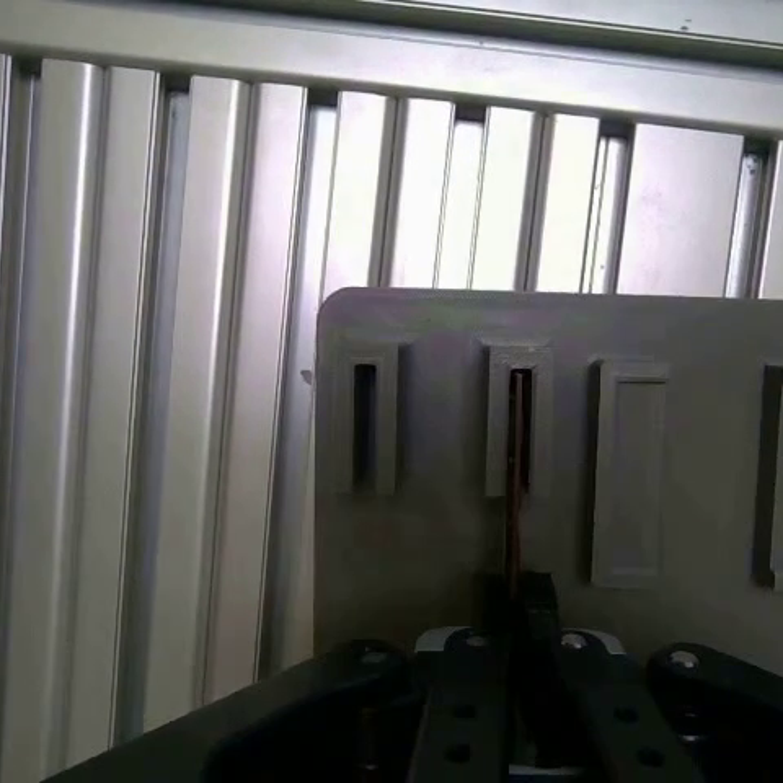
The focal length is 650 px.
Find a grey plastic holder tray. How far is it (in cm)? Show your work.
Location: (723, 501)
Edges: (644, 655), (656, 298)
Span in the image = sqrt((656 - 644)**2 + (655 - 298)**2) = 357 px
True span ~ 9.6 cm
Depth = focal length * true span / span in the image = 650 * 9.6 / 357 = 17.5 cm
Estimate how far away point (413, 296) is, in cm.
16.5
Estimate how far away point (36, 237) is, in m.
0.17
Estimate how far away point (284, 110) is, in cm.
17.2
